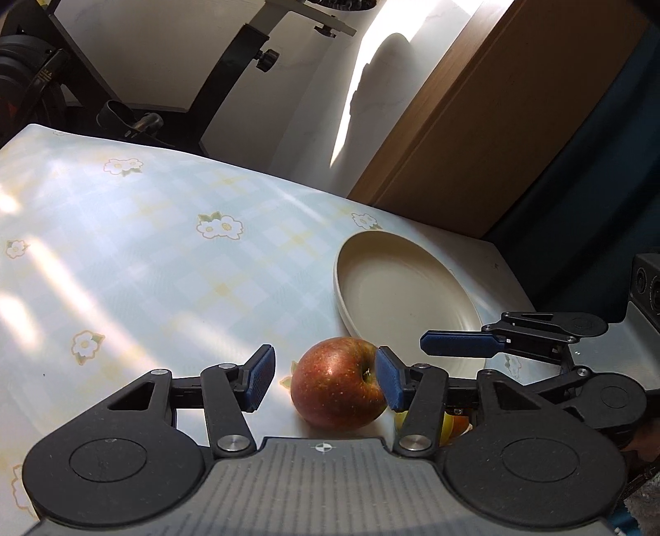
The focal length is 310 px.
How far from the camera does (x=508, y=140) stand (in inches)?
16.28

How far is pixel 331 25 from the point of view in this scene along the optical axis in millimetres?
469

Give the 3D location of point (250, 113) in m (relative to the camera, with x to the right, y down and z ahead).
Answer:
(-0.236, -0.528, 0.862)

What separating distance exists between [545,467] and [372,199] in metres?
0.474

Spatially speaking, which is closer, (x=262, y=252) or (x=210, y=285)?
(x=210, y=285)

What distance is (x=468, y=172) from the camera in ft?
1.515

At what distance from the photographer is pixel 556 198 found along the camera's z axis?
51.2 centimetres

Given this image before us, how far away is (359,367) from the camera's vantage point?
163 millimetres

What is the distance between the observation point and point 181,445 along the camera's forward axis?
0.055 metres

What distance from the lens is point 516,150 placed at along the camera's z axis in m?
0.434

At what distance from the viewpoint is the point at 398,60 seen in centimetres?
45.0

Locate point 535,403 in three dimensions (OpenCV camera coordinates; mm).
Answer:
(59, 35, 67)

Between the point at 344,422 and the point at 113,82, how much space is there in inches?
40.22

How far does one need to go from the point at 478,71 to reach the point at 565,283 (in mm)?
481

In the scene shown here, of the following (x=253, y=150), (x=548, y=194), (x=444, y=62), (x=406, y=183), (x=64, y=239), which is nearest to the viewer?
(x=64, y=239)

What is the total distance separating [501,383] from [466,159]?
0.458 m

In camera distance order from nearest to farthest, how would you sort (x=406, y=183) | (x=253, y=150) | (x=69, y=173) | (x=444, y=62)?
(x=69, y=173) → (x=444, y=62) → (x=406, y=183) → (x=253, y=150)

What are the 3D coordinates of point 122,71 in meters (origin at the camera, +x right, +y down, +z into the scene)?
(-0.588, -0.604, 0.595)

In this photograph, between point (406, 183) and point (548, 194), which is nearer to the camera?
point (406, 183)

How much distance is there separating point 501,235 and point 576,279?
0.682 ft

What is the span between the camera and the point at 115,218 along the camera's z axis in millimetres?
220

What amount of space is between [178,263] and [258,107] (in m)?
0.826

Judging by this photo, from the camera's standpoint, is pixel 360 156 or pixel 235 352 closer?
pixel 235 352
